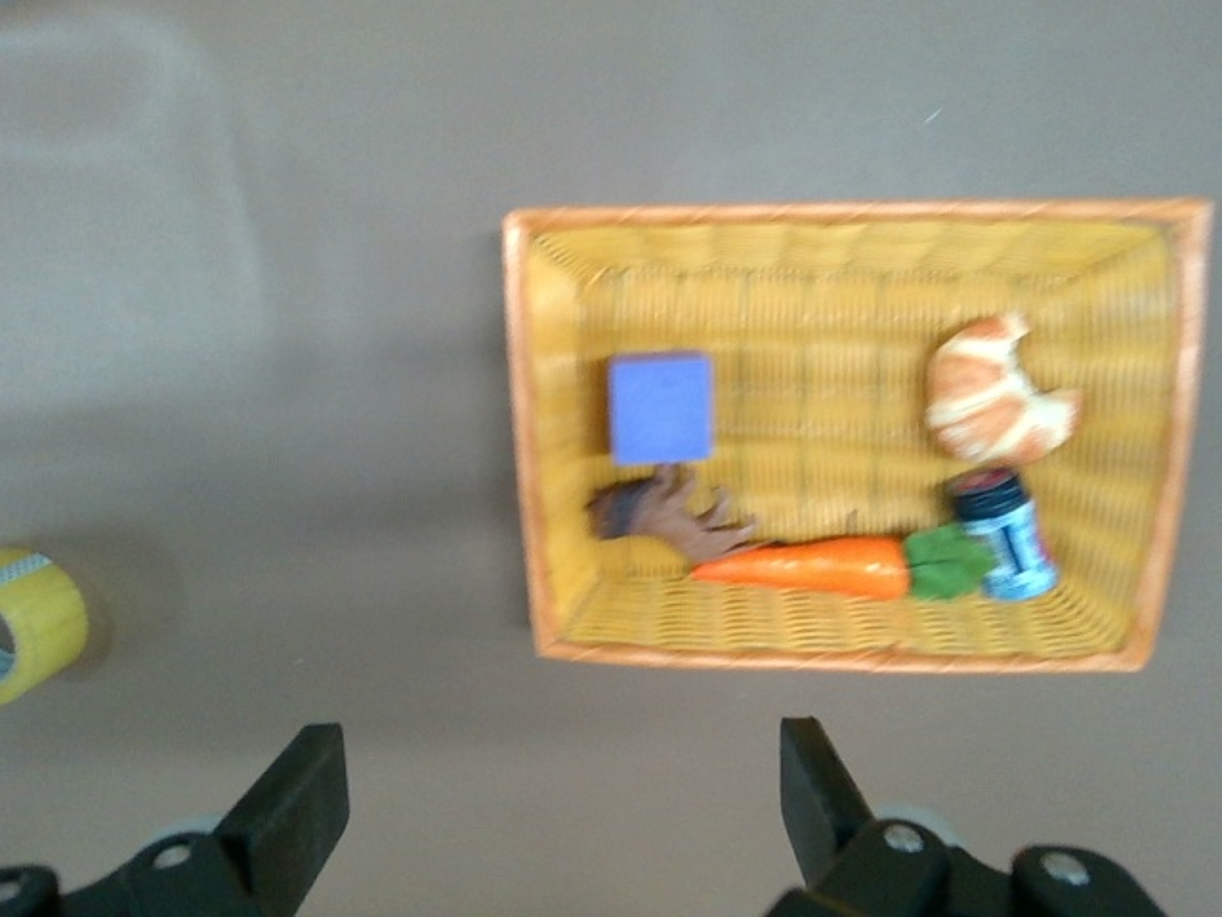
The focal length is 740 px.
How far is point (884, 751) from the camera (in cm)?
55.0
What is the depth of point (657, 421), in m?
0.444
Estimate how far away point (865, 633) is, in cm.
48.6
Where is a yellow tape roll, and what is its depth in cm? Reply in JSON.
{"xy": [44, 619], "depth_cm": 53.7}
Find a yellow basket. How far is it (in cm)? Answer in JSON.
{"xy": [821, 306], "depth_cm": 48.0}
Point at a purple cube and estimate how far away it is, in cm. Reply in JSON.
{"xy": [659, 390], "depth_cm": 44.0}
